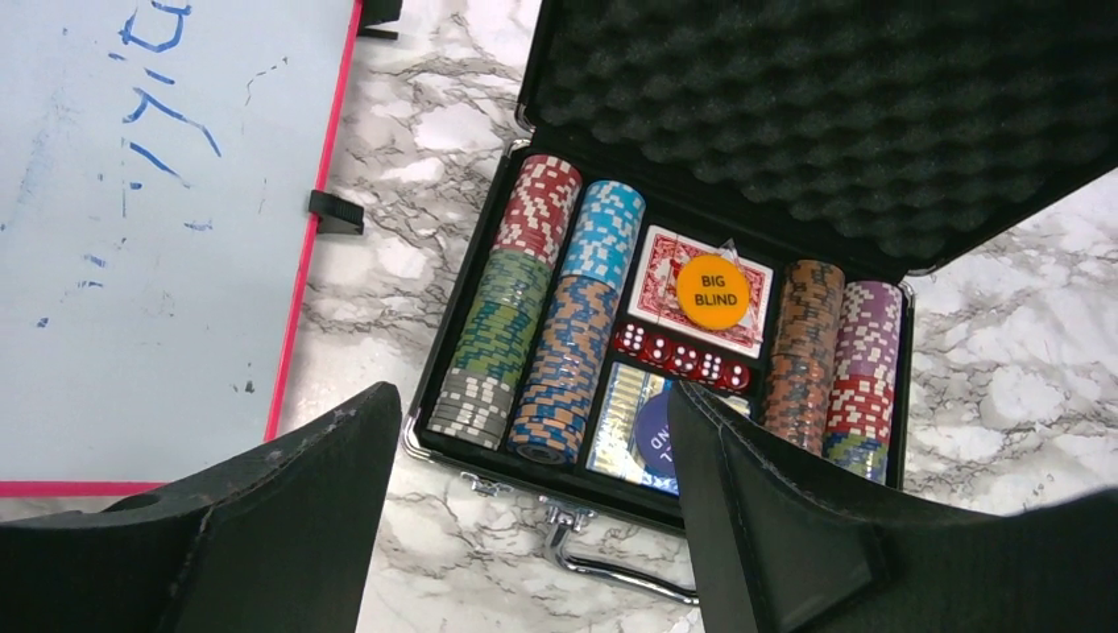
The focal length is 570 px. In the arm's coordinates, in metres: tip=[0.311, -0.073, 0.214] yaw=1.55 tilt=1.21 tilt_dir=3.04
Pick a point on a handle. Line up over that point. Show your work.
Handle: at (564, 517)
Where the gripper would land: (483, 457)
Offset right in the image: about 0.045 m
Offset up in the image: about -0.030 m
Image right, in the arm's axes = (cos(yaw), sin(yaw)) = (cos(1.55), sin(1.55)) = (0.021, 1.000)
Image up, in the arm's axes = (-sin(yaw), cos(yaw)) = (-1.000, 0.021)
Move = offset right * image right + offset up * image up = 0.045 * (0.021, 1.000) + (-0.030) * (-1.000, 0.021) = (0.031, 0.044) m
Target = tip + move = (0.311, -0.073) + (0.031, 0.044) = (0.342, -0.029) m
Length of the move = sqrt(0.031^2 + 0.044^2) = 0.054 m
Lined up before moving (within 0.02 m)? 0.054 >= 0.02, so no
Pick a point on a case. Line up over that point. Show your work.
Case: at (844, 135)
Where the gripper would land: (483, 457)
Offset right in the image: about 0.192 m
Offset up in the image: about 0.176 m
Image right, in the arm's axes = (cos(yaw), sin(yaw)) = (cos(1.55), sin(1.55)) = (0.021, 1.000)
Image up, in the arm's axes = (-sin(yaw), cos(yaw)) = (-1.000, 0.021)
Move = offset right * image right + offset up * image up = 0.192 * (0.021, 1.000) + 0.176 * (-1.000, 0.021) = (-0.172, 0.196) m
Target = tip + move = (0.311, -0.073) + (-0.172, 0.196) = (0.139, 0.123) m
Length of the move = sqrt((-0.172)^2 + 0.196^2) = 0.261 m
Lined up before moving (within 0.02 m)? 0.261 >= 0.02, so no
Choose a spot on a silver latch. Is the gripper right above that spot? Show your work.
Silver latch: at (483, 487)
Where the gripper would land: (483, 457)
Offset right in the image: about 0.002 m
Offset up in the image: about -0.013 m
Image right, in the arm's axes = (cos(yaw), sin(yaw)) = (cos(1.55), sin(1.55)) = (0.021, 1.000)
Image up, in the arm's axes = (-sin(yaw), cos(yaw)) = (-1.000, 0.021)
Move = offset right * image right + offset up * image up = 0.002 * (0.021, 1.000) + (-0.013) * (-1.000, 0.021) = (0.013, 0.002) m
Target = tip + move = (0.311, -0.073) + (0.013, 0.002) = (0.324, -0.071) m
Length of the move = sqrt(0.013^2 + 0.002^2) = 0.013 m
Lined up (within 0.02 m)? 0.013 < 0.02, so yes
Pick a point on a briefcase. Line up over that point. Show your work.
Briefcase: at (774, 152)
Where the gripper would land: (483, 457)
Offset right in the image: about 0.164 m
Offset up in the image: about 0.178 m
Image right, in the arm's axes = (cos(yaw), sin(yaw)) = (cos(1.55), sin(1.55)) = (0.021, 1.000)
Image up, in the arm's axes = (-sin(yaw), cos(yaw)) = (-1.000, 0.021)
Move = offset right * image right + offset up * image up = 0.164 * (0.021, 1.000) + 0.178 * (-1.000, 0.021) = (-0.175, 0.168) m
Target = tip + move = (0.311, -0.073) + (-0.175, 0.168) = (0.136, 0.095) m
Length of the move = sqrt((-0.175)^2 + 0.168^2) = 0.243 m
Lined up before moving (within 0.02 m)? 0.243 >= 0.02, so no
